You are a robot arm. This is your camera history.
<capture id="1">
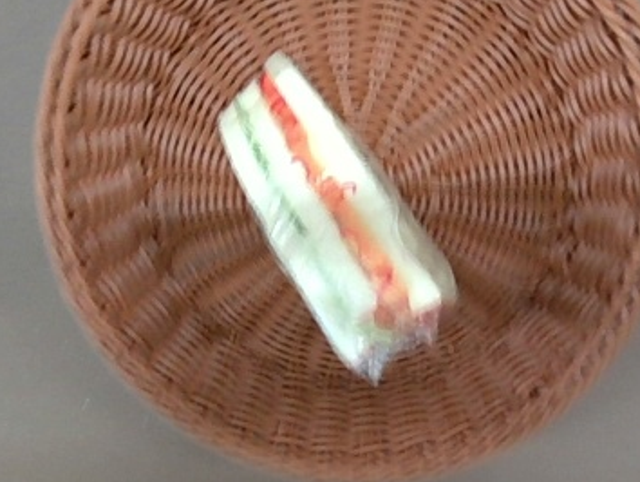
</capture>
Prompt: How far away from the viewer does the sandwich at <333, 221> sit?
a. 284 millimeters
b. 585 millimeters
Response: a

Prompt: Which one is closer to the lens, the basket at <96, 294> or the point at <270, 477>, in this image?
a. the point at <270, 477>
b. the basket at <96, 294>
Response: b

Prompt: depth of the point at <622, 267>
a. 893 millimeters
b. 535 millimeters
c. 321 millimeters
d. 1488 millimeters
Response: c

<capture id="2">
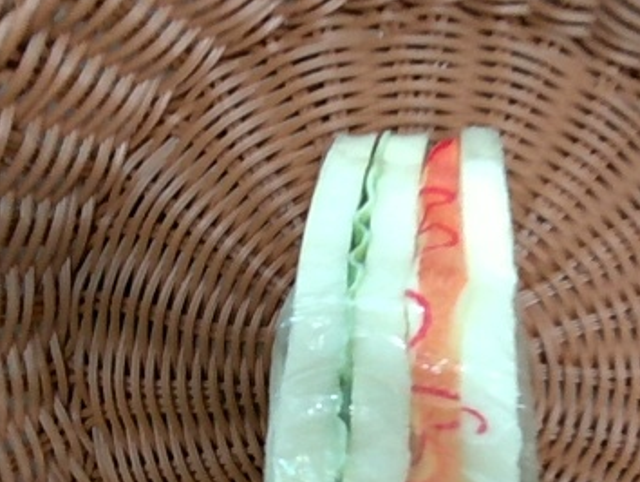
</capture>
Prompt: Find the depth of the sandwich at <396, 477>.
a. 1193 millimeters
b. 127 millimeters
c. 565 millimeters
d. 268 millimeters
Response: b

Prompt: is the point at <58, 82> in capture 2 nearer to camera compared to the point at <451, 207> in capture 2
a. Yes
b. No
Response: b

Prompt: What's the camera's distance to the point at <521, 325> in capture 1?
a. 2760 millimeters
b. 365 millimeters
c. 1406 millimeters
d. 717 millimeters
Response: b

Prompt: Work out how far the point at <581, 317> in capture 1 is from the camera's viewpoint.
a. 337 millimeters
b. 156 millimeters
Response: a

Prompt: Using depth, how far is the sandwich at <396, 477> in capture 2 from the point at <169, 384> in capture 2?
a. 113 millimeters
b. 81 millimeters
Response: a

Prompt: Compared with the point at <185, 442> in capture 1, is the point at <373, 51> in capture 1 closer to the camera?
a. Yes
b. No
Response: a

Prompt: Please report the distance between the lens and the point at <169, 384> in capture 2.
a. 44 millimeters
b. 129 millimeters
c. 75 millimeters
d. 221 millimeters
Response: d

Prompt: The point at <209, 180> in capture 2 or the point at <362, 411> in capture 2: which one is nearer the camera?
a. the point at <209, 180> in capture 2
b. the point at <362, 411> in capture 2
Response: b

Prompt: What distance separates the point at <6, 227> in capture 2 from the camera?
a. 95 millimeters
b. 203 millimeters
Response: b

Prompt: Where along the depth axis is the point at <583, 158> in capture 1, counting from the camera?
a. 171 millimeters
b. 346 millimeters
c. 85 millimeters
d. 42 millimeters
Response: b

